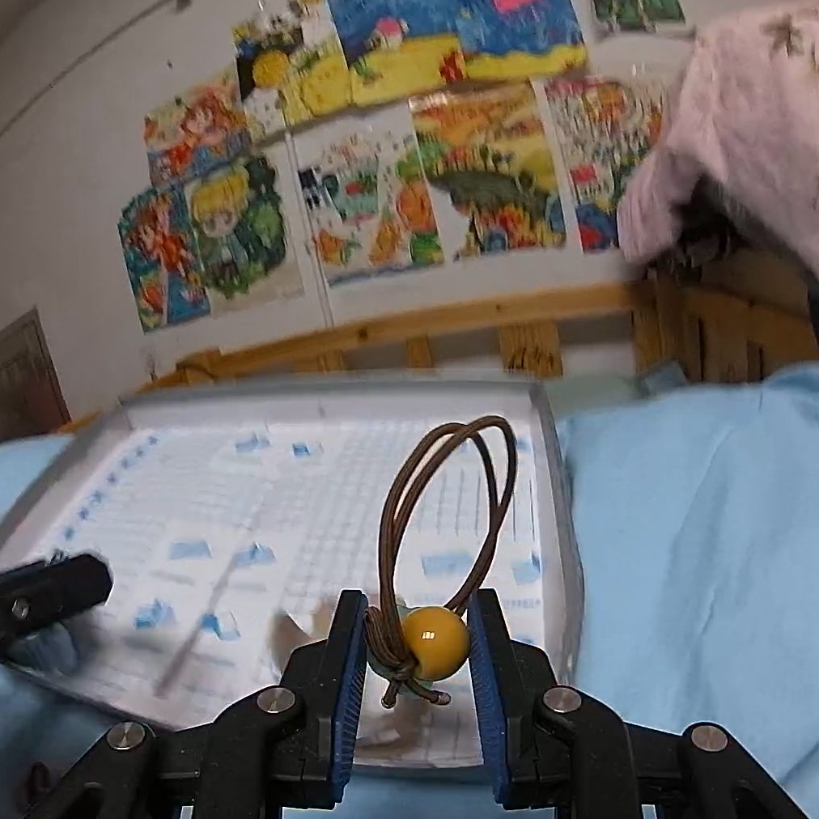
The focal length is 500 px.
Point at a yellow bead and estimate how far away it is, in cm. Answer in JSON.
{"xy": [436, 642], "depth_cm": 10.2}
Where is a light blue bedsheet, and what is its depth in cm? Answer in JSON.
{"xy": [772, 581], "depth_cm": 15.1}
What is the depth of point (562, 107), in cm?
74.9
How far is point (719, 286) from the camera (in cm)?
60.7
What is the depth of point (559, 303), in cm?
90.1
